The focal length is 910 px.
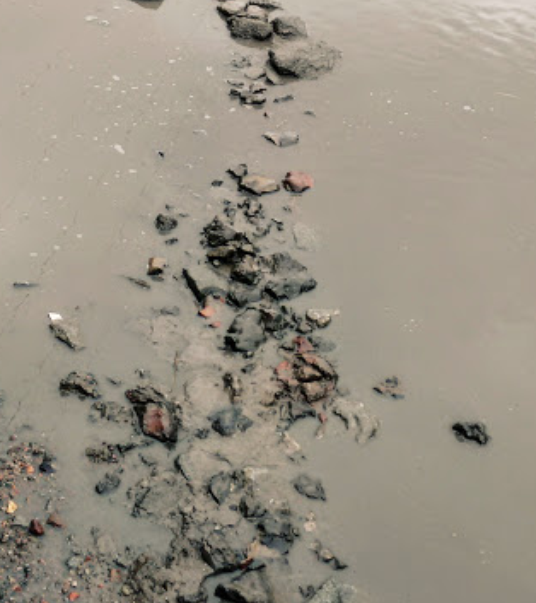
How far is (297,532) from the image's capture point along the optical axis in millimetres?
3134

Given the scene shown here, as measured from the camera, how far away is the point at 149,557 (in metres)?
3.01

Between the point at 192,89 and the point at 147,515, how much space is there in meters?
2.70

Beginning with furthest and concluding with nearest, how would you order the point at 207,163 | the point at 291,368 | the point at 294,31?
1. the point at 294,31
2. the point at 207,163
3. the point at 291,368

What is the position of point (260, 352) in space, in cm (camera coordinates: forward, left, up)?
(367, 3, -20)

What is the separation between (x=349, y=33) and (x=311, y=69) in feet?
1.86

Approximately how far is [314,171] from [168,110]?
3.00 feet

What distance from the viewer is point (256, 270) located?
3967 mm

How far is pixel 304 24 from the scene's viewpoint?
18.5 ft

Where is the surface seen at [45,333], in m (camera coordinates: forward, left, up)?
(3.67, 0.89, -0.13)

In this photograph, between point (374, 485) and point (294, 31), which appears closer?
point (374, 485)

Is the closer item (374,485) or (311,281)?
(374,485)

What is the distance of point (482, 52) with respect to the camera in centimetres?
560

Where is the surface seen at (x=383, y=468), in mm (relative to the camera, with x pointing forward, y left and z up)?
(3364, -418, -600)

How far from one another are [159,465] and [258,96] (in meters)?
2.47

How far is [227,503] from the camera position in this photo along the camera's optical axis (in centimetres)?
317

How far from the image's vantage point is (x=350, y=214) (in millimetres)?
4375

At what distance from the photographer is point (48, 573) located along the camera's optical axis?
9.60 feet

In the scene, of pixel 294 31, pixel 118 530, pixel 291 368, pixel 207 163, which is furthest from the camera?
pixel 294 31

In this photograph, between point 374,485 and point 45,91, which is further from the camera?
point 45,91

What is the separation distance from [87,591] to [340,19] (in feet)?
13.4

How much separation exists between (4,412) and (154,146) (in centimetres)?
178

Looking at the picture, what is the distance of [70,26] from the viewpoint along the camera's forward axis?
539cm
